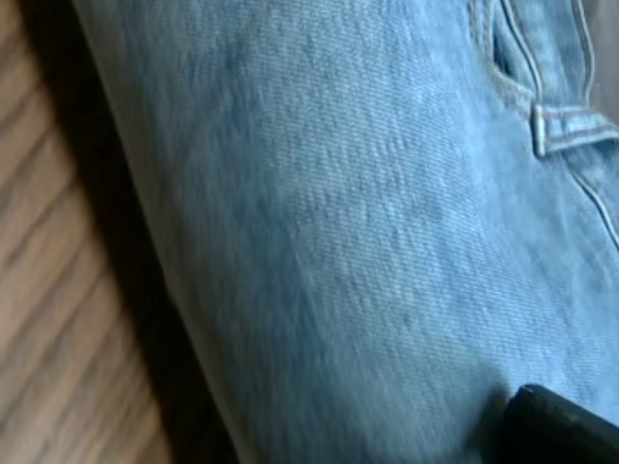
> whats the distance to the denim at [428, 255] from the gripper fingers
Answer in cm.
4.2
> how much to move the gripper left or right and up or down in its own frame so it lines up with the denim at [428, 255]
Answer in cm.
3.4 to the right / 2.1 up
